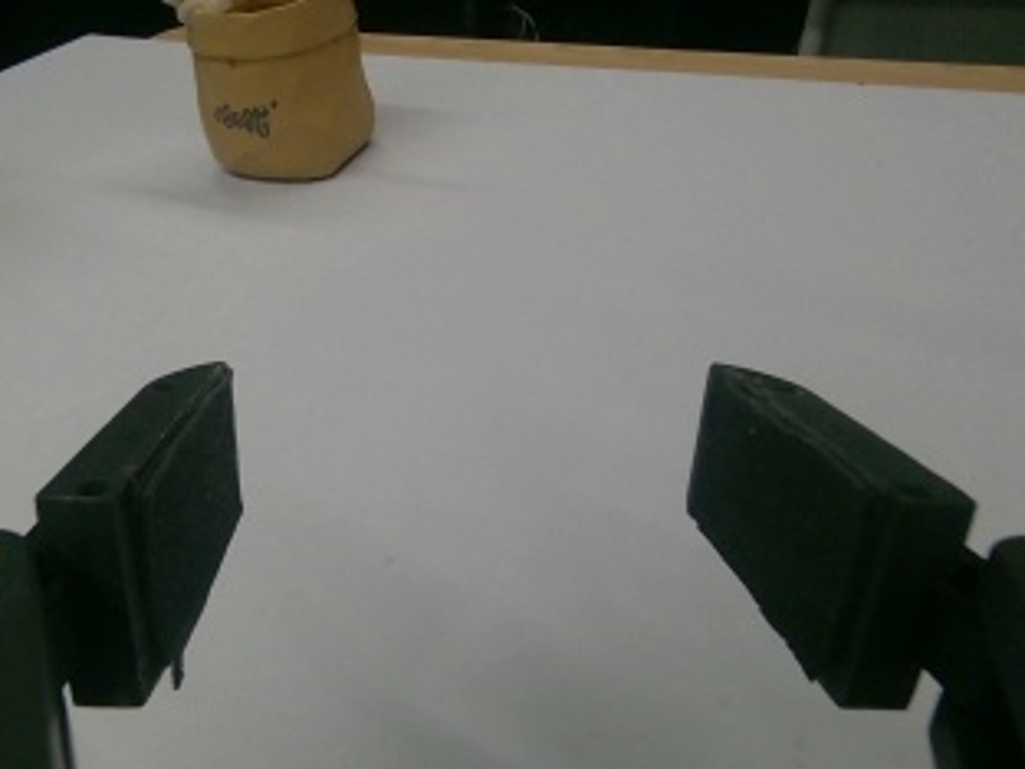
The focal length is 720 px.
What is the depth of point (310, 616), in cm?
16.6
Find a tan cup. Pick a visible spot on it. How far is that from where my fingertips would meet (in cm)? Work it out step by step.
Where the fingertips would meet: pixel (465, 435), depth ≈ 11.2 cm
Tan cup: pixel (277, 57), depth ≈ 30.2 cm
Forward = object depth - fingertip depth = 30.2 - 11.2 = 19.0 cm
Right of the fingertips ≈ -6.5 cm
Down from the fingertips ≈ -14.9 cm
Total distance = sqrt(forward^2 + right^2 + down^2) = sqrt(19.0^2 + (-6.5)^2 + (-14.9)^2) = 25.0 cm
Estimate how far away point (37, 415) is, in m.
0.237
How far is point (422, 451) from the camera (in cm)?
20.0
